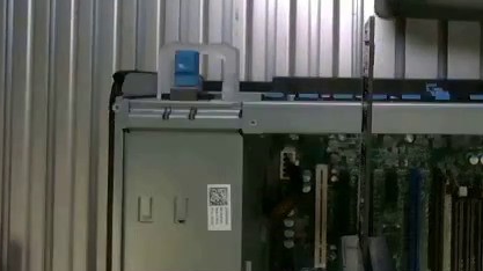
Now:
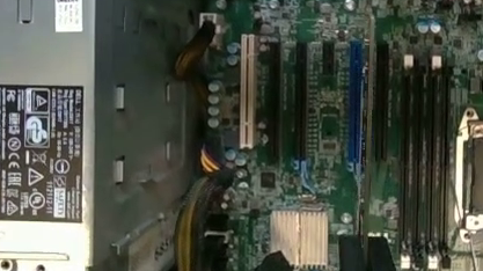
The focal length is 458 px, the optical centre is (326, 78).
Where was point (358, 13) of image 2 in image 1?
[416, 144]
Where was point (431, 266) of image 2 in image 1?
out of view
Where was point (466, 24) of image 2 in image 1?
out of view
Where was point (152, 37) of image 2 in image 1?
[258, 196]
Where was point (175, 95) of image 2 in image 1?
[264, 231]
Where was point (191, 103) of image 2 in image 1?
[271, 229]
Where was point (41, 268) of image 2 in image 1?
out of view
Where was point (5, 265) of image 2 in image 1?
out of view
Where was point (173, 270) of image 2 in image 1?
out of view
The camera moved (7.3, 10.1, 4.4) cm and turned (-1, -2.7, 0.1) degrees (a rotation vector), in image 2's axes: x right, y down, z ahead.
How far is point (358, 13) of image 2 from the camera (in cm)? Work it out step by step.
In image 1: (416, 144)
Lens distortion: small
Corrected for the turn = (416, 144) rotated by (1, 2.7, -0.1) degrees = (439, 136)
Shift in y = 136 - 13 = 123 px
Pixels from centre = 136 - 78 = 58 px
Depth = (focal length * move down - pixels from centre * move ahead) / shift = (458 * 10.1 - 58 * 4.4) / 123 = (4625.8 - 255.2) / 123 = 4370.6 / 123 = 35.5 cm
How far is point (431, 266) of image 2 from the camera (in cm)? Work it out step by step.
In image 1: out of view, so can't triangulate
Depth by eye: about 33.2 cm
